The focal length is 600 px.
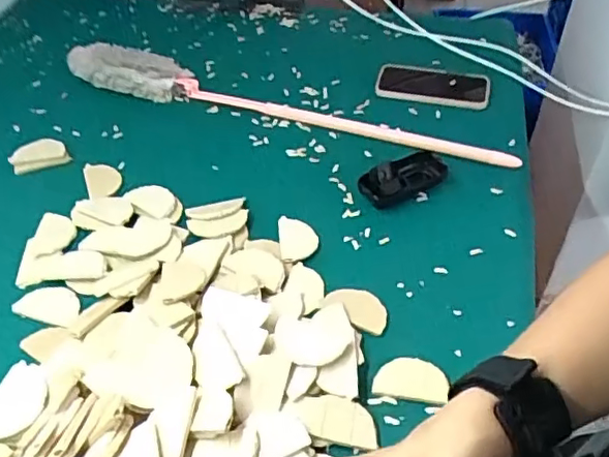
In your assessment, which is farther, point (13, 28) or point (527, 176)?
point (13, 28)

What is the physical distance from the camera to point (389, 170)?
0.735m

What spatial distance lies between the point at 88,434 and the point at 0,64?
0.700m

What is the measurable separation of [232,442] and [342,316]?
16.8 cm

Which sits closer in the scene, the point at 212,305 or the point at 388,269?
the point at 212,305

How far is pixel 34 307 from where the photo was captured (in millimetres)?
626

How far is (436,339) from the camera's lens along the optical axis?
0.592 m

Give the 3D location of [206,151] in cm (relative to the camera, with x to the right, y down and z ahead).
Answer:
(-13.0, -10.2, 79.8)

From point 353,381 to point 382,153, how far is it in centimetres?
33.2

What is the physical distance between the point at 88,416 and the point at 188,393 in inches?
3.21

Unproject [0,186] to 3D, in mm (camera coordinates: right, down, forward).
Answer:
(-383, -53, 760)

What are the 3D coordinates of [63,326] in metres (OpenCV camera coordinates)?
(-0.243, 0.099, 0.610)

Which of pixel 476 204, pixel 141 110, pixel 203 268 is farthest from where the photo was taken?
pixel 141 110

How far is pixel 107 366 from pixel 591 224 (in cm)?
89.2

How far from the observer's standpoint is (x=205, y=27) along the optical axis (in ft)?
3.369

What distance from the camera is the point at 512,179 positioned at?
742 mm

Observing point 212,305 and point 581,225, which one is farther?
point 581,225

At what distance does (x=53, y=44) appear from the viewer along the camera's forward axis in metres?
1.025

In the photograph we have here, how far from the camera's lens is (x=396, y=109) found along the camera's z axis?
2.780ft

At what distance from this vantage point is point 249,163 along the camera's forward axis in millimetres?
793

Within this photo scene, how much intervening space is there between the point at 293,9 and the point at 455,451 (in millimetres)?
924

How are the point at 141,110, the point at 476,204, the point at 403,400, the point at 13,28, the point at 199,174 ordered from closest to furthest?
the point at 403,400 → the point at 476,204 → the point at 199,174 → the point at 141,110 → the point at 13,28

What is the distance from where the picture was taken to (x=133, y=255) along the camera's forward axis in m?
0.662
